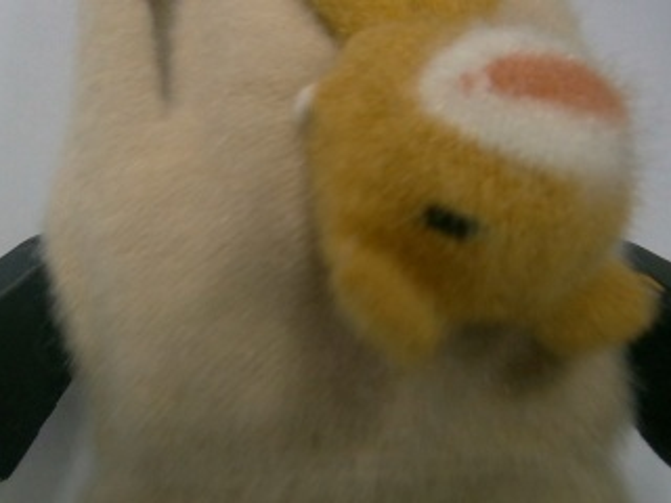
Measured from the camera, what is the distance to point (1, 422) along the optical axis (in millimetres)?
57

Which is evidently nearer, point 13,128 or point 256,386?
point 256,386

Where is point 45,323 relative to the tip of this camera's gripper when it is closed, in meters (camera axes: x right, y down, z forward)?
(-0.040, 0.016, -0.041)

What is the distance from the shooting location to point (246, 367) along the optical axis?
0.187 feet

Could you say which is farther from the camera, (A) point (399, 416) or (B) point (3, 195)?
(B) point (3, 195)

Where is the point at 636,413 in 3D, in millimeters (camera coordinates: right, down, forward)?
(45, 24, 72)

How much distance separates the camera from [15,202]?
0.10 metres

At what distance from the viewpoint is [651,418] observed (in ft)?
0.23

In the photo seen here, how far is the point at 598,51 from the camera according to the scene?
14.5 cm

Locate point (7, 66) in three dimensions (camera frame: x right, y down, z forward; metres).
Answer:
(-0.081, -0.046, 0.105)

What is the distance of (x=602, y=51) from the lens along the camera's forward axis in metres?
0.15

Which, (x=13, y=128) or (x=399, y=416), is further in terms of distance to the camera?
(x=13, y=128)

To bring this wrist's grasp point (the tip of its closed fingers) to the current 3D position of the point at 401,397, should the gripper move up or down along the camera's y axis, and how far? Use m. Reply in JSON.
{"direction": "down", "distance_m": 0.024}

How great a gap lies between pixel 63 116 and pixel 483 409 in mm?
110

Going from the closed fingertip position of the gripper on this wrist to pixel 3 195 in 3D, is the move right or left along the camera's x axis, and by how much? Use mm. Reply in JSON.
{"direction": "left", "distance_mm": 70}

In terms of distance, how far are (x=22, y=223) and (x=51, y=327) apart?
0.137 feet

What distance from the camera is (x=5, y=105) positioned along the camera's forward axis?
0.335 ft

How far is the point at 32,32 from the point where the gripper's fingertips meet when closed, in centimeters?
8.8

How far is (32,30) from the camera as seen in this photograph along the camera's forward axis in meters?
0.11

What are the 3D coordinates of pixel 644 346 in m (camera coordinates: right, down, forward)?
(0.045, 0.014, 0.070)

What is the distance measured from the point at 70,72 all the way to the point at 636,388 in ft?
0.44

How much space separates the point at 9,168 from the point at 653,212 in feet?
0.55

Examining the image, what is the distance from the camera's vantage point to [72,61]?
0.11 metres

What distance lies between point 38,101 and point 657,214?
0.17 m

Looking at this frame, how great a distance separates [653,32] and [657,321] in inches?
5.12
